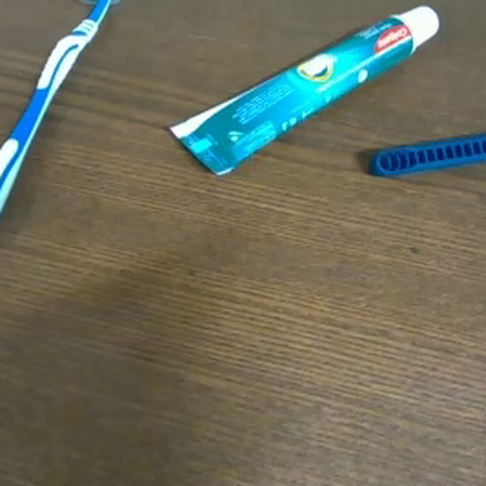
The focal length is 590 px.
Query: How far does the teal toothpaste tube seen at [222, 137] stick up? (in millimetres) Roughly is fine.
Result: Its top is 21 mm up.
